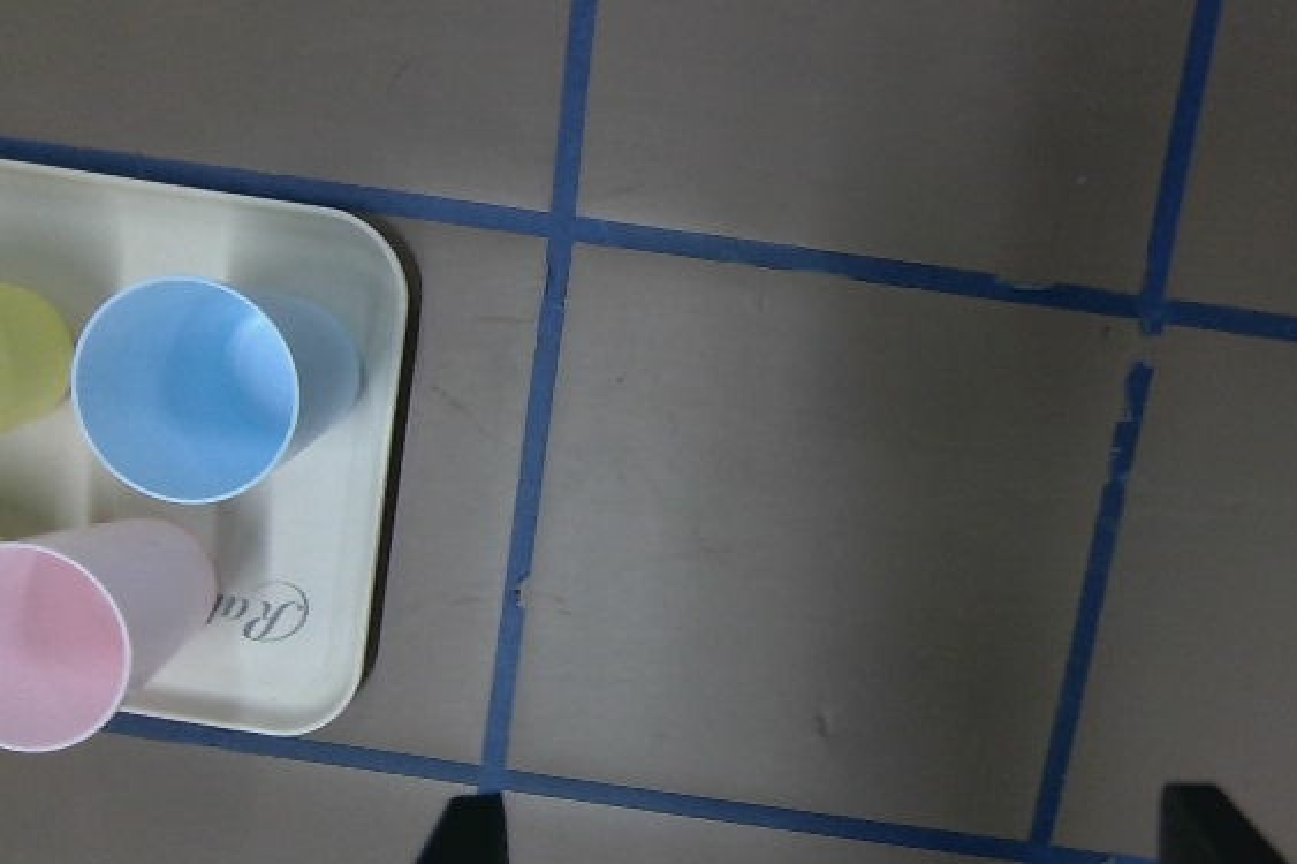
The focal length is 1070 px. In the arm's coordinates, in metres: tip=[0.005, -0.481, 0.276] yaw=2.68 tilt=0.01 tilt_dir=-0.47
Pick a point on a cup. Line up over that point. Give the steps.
Cup: at (208, 379)
Spot straight below the gripper: (783, 488)
Gap right in the image ≈ -0.224 m
Gap up in the image ≈ 0.051 m
Image right, in the arm's axes = (cos(yaw), sin(yaw)) = (cos(2.68), sin(2.68)) = (-0.895, 0.445)
Image up, in the arm's axes = (-sin(yaw), cos(yaw)) = (-0.445, -0.895)
Move = gap right × image right + gap up × image up = -0.224 × (-0.895, 0.445) + 0.051 × (-0.445, -0.895) = (0.178, -0.145) m
Goal = tip + move = (0.005, -0.481) + (0.178, -0.145) = (0.183, -0.626) m
Distance to move = √(0.178² + (-0.145)²) = 0.230 m
Already lined up (within 0.02 m)? 0.230 ≥ 0.02, so no
